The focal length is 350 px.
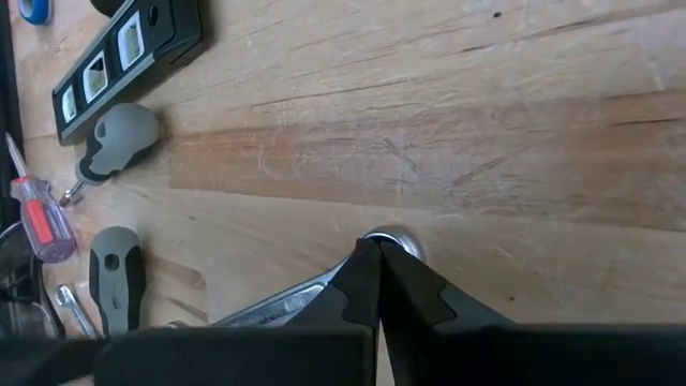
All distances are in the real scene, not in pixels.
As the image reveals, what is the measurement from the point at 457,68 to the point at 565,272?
5.6cm

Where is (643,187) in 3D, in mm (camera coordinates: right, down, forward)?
(59, -1, 69)

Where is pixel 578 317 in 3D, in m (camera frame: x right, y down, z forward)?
(0.052, 0.028, 0.078)

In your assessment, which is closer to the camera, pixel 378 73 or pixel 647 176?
pixel 647 176

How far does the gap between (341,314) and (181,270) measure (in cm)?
17.1

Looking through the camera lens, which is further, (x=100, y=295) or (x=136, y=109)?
(x=100, y=295)

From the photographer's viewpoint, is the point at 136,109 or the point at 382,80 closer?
the point at 382,80

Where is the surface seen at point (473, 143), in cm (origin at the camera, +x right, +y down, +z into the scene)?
(3.1, -1.3, 8.8)

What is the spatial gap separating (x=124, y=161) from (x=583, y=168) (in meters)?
0.24

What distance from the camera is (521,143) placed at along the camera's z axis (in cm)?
8.1

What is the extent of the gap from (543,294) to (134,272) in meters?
0.24

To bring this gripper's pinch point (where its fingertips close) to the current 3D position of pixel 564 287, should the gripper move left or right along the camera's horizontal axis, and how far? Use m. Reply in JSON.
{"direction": "right", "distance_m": 0.038}

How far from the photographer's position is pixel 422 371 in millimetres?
65

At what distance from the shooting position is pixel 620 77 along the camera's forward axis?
0.233ft

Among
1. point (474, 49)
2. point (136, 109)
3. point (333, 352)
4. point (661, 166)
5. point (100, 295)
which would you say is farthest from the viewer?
point (100, 295)

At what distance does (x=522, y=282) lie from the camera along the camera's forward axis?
8.2 centimetres

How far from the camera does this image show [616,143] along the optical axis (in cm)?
7.1

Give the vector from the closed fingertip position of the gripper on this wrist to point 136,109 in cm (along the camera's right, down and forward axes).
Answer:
(-13.6, -6.8, 9.5)

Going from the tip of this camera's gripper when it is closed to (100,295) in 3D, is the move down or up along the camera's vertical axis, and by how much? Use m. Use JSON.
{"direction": "down", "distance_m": 0.051}

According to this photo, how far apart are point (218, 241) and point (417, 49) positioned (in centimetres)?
13.3

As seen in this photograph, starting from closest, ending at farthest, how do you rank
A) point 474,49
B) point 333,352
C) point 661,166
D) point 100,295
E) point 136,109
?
1. point 333,352
2. point 661,166
3. point 474,49
4. point 136,109
5. point 100,295

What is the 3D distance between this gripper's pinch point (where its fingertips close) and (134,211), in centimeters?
20.7

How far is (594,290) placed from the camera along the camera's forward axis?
0.07 meters

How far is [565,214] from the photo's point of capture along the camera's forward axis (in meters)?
0.08

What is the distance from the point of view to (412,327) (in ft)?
0.23

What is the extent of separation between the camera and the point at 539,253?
0.08 m

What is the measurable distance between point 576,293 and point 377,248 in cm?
4.7
